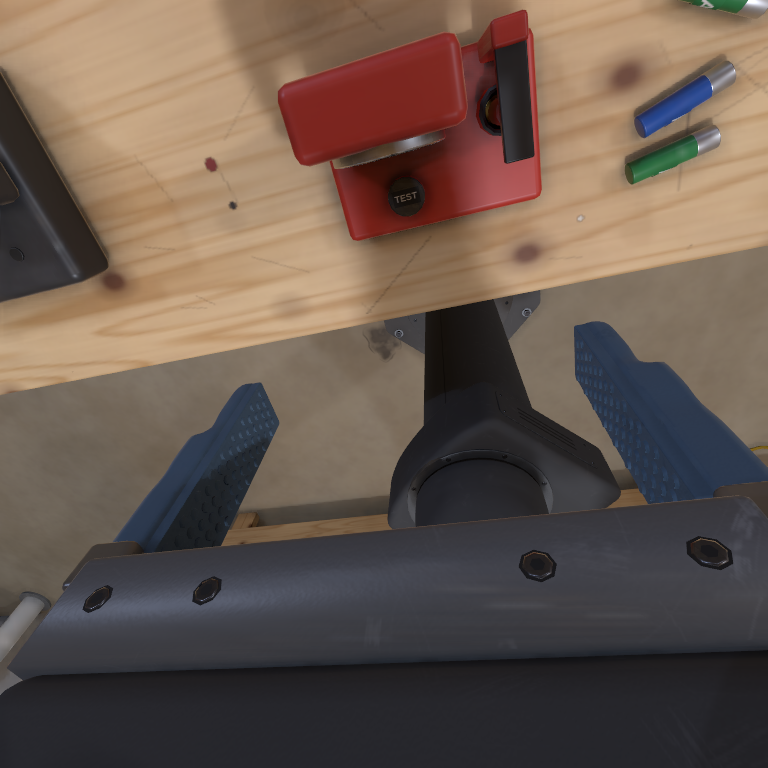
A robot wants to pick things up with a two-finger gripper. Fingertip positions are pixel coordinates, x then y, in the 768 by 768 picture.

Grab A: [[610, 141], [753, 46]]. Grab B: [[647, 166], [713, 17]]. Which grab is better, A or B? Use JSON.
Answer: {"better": "A", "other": "slips"}

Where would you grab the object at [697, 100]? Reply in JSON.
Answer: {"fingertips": [[602, 135], [762, 64]]}

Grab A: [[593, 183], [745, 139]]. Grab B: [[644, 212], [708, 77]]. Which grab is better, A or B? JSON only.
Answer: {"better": "A", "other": "blocked"}

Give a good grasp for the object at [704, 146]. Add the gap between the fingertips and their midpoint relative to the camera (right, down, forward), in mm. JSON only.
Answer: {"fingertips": [[606, 176], [732, 129]], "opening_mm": 72, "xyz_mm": [178, -145, 269]}

